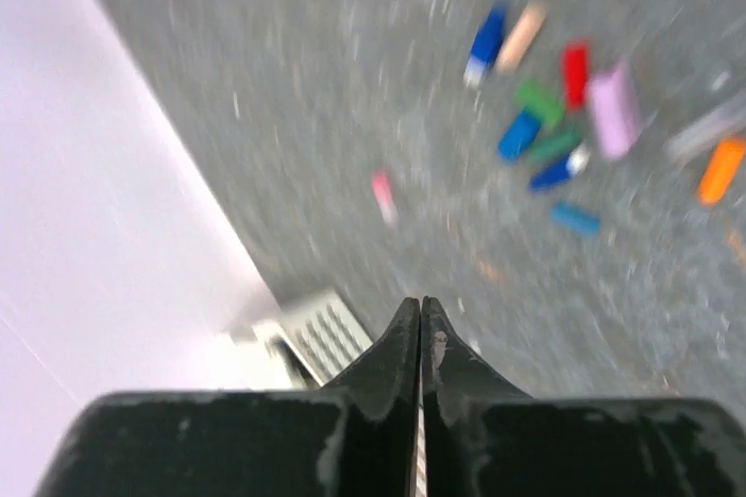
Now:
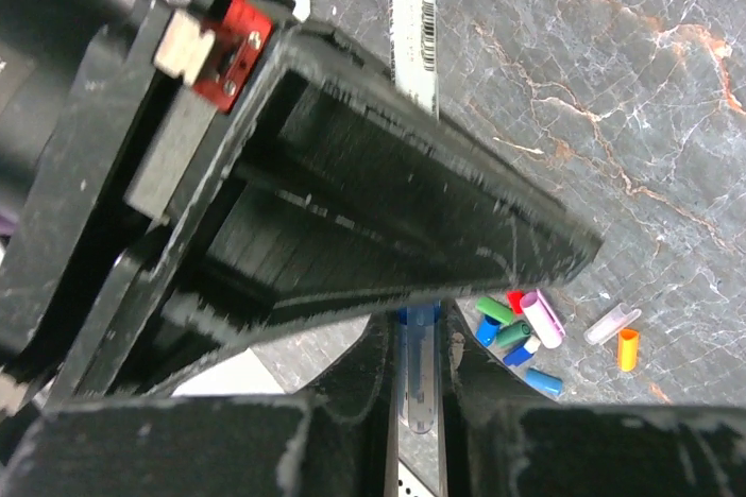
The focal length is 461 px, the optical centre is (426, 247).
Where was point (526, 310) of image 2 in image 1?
[595, 92]
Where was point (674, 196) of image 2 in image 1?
out of view
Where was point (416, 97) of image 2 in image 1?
moved
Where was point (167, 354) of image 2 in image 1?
moved
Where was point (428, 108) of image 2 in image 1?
moved
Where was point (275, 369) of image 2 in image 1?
[225, 196]
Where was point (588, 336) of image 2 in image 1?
[666, 149]
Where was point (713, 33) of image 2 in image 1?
out of view
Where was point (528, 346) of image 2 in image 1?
[572, 162]
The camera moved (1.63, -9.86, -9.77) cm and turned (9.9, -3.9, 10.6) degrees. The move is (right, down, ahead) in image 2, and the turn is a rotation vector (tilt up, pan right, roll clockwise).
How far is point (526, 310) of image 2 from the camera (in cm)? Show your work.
Same point in image 1: (595, 92)
Lens distortion: small
Without the rotation = (595, 92) rotated by (-9.9, 3.9, -10.6) degrees = (599, 143)
Shift in y = 143 - 310 = -167 px
Pixels from centre = 143 - 247 = -104 px
Depth = (focal length * move down - pixels from centre * move ahead) / shift = (461 * (-9.86) - (-104) * (-9.77)) / (-167) = (-4545.46 - 1016.08) / (-167) = -5561.54 / (-167) = 33.3 cm
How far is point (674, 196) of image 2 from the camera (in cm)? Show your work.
Same point in image 1: out of view, so can't triangulate
Depth: about 25.8 cm
